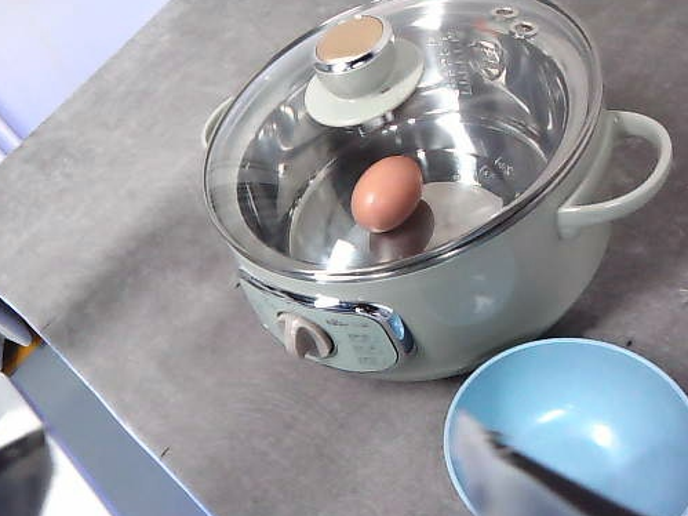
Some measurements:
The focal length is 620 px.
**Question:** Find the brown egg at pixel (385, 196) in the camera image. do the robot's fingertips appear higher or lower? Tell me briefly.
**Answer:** The robot's fingertips are lower in the camera image.

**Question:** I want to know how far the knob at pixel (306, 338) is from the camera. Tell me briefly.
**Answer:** The depth is 37.8 centimetres.

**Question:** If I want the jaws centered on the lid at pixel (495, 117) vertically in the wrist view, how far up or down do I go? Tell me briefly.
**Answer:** I'd say 4.8 centimetres up.

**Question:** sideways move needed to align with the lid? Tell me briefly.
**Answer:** 16.2 centimetres right, approximately.

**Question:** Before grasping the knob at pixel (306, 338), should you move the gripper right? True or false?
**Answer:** true

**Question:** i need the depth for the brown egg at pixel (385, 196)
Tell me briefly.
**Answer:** Maybe 41.7 centimetres.

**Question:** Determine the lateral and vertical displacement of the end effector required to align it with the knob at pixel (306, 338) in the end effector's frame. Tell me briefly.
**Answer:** It's 2.9 centimetres right and 7.4 centimetres down.

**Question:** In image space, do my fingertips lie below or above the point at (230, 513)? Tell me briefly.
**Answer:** In the picture, the fingertips are above the point at (230, 513).

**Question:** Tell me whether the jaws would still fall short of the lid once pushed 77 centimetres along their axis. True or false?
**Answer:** false

